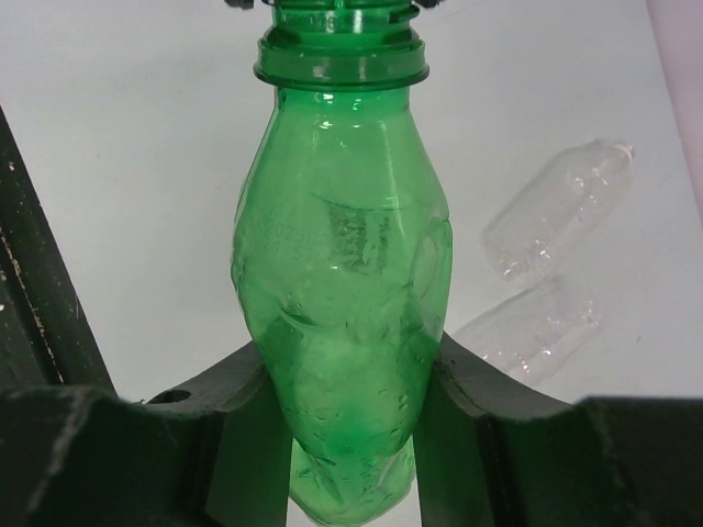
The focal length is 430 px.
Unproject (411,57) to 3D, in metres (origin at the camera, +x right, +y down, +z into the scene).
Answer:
(0.010, -0.038, 0.078)

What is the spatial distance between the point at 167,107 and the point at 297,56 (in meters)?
0.287

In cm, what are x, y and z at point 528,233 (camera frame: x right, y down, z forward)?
(18.0, -3.4, 44.6)

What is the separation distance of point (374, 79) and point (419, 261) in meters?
0.036

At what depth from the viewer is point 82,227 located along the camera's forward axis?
293 mm

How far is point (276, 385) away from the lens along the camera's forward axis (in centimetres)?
9.4

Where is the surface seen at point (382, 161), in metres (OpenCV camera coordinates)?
(0.005, -0.020, 0.082)

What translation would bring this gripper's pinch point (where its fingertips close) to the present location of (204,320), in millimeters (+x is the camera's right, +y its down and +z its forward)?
(-113, 24, 173)

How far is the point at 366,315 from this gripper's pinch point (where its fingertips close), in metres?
0.064

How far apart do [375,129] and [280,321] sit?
0.042 meters

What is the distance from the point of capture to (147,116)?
0.311 metres

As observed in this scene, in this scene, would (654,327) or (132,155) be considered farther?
(654,327)

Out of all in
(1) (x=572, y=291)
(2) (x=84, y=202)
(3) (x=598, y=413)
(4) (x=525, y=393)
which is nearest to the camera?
(3) (x=598, y=413)

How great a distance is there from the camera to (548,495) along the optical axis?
0.141 feet

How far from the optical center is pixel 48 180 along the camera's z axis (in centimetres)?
28.6

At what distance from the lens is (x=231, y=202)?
332 mm

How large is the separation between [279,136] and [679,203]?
645 millimetres

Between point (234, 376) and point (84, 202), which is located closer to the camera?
point (234, 376)

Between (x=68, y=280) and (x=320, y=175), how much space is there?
28.6 cm

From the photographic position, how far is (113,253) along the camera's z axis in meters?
0.300

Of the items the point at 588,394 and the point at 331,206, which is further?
the point at 588,394

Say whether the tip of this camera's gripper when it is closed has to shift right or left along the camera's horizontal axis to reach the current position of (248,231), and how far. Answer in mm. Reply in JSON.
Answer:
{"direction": "left", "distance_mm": 20}

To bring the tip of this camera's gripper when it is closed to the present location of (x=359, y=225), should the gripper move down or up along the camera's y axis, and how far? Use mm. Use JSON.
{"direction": "up", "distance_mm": 25}

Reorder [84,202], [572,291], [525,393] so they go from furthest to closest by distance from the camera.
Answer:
[572,291]
[84,202]
[525,393]

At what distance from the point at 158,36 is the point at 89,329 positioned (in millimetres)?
219

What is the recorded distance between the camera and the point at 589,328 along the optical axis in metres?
0.481

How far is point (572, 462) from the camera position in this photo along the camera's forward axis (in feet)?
0.124
